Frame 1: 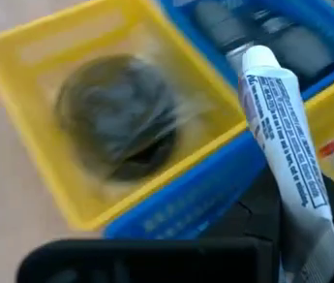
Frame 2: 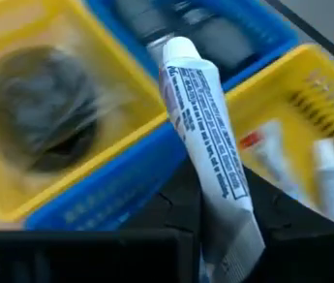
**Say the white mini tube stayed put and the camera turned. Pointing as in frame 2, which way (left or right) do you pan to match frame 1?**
left

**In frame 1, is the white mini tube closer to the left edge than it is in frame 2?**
no

